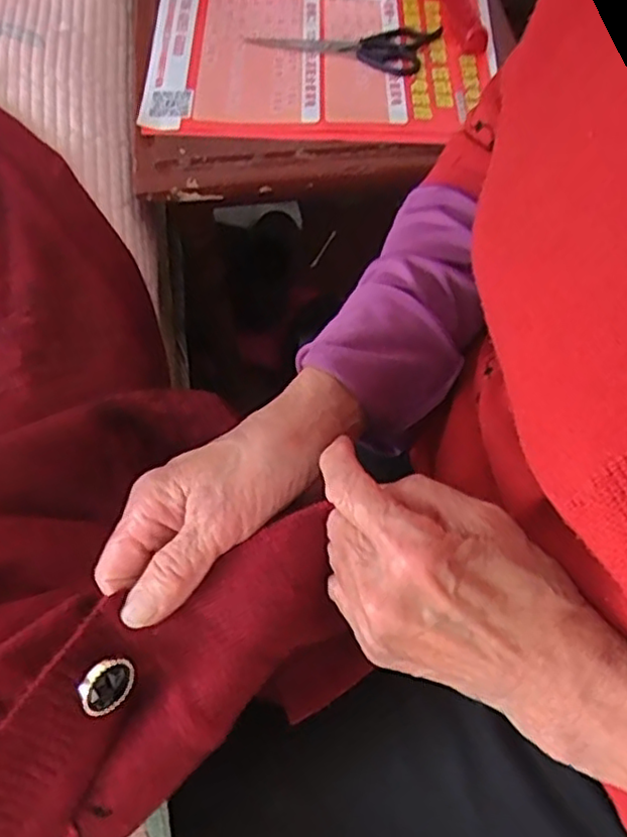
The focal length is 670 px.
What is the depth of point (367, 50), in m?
0.574
